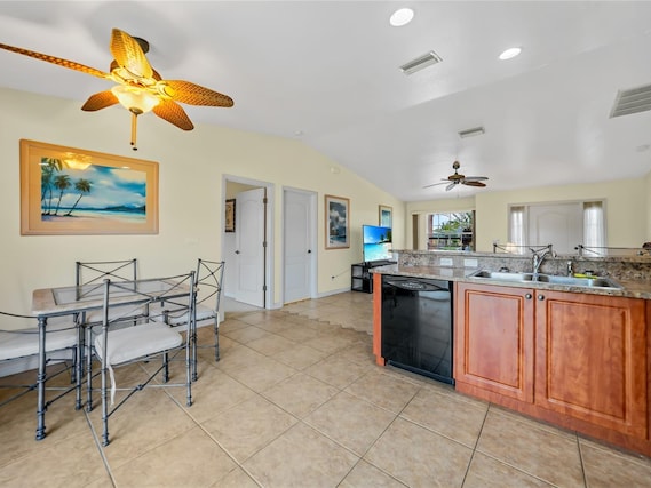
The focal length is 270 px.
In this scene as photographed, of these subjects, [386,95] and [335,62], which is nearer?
[335,62]

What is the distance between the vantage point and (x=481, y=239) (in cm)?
701

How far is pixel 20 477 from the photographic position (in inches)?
51.6

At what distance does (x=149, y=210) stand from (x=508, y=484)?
3.66 meters

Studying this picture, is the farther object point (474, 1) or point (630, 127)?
point (630, 127)

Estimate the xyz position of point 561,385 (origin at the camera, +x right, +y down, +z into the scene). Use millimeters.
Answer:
(1416, 854, 1673)

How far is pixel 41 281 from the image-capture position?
95.5 inches

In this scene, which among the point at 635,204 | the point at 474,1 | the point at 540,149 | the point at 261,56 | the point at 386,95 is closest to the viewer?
the point at 474,1

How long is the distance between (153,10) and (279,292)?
3616 millimetres

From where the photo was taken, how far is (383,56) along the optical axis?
89.5 inches

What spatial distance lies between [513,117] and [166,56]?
155 inches

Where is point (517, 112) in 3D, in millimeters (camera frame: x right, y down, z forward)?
(2394, -1640, 3460)

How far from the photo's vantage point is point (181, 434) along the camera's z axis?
1.61m

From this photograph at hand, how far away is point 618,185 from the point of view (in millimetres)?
5549

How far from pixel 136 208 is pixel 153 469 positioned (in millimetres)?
2498

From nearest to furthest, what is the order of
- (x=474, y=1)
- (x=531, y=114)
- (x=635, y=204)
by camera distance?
(x=474, y=1), (x=531, y=114), (x=635, y=204)

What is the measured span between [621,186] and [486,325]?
6187 mm

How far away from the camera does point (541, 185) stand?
20.2 ft

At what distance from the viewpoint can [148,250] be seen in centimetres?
305

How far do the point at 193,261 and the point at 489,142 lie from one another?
4.62 m

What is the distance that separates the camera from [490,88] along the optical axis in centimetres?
298

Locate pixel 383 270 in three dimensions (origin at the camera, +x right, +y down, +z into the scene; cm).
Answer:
(51, 23, 241)

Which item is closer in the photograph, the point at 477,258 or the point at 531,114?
the point at 477,258
